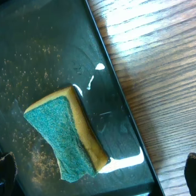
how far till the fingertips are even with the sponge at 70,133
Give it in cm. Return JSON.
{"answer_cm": 7.4}
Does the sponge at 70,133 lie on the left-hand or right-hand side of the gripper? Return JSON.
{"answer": "left"}
